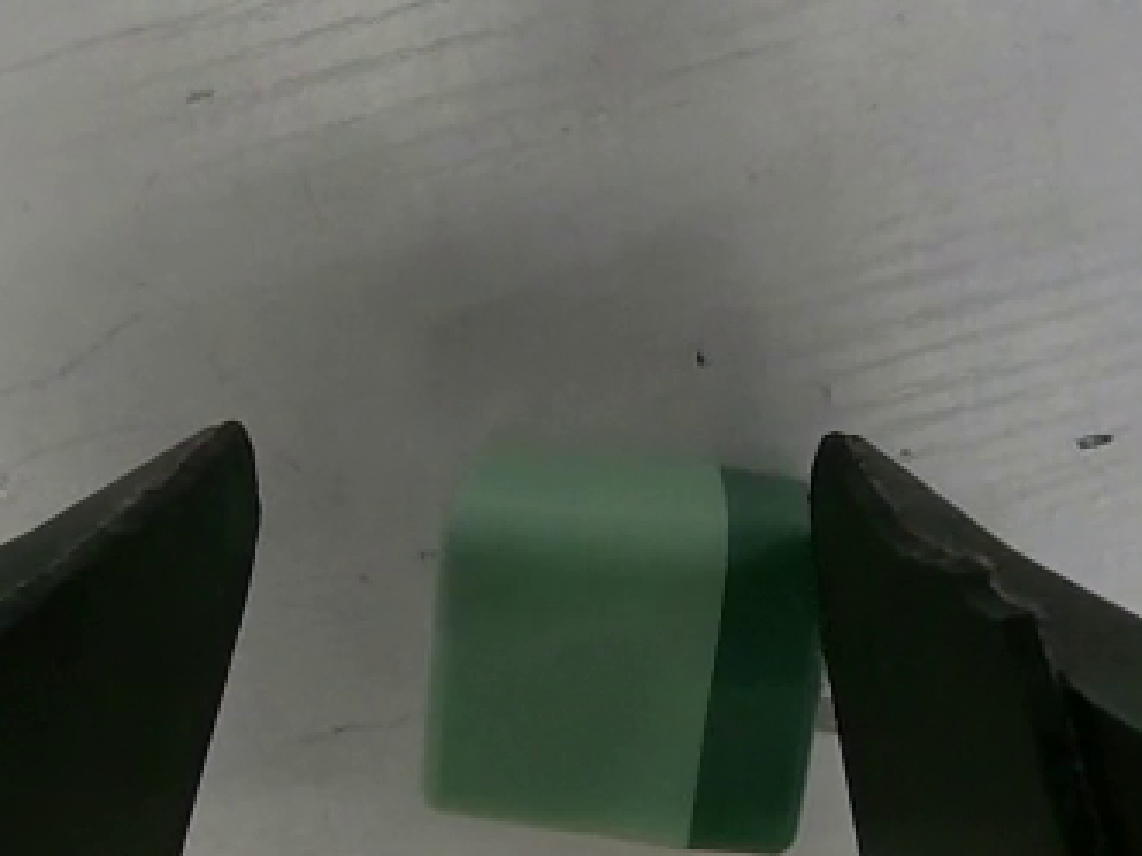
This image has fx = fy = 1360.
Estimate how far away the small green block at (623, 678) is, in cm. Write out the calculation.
Physical span ≈ 4.4 cm
Edge pixels: (609, 837), (643, 456)
Span in pixels = √((643 − 609)² + (837 − 456)²) = 383 px
Distance from the camera = focal length × physical span ÷ span in pixels = 1360 × 4.4 ÷ 383 = 15.6 cm
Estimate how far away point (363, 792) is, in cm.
18.4
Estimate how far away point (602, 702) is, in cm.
15.2
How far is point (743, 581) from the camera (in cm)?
14.8
